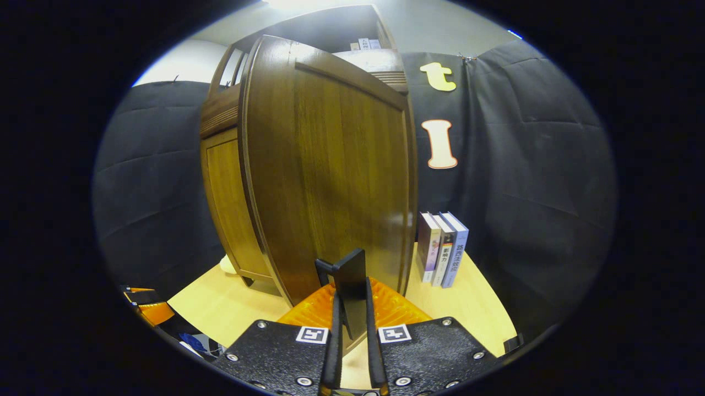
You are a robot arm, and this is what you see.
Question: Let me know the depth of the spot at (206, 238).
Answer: Roughly 62.9 cm.

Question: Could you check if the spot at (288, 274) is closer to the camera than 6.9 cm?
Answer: No.

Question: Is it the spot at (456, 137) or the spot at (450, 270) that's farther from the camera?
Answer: The spot at (456, 137).

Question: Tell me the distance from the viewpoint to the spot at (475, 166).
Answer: Roughly 59.5 cm.

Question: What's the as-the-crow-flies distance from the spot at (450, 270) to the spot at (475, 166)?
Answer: Roughly 54.5 cm.

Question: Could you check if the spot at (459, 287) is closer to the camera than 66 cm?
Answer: Yes.

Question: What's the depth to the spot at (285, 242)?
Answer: Roughly 10.1 cm.

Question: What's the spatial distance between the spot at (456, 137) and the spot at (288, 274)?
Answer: Roughly 75.3 cm.

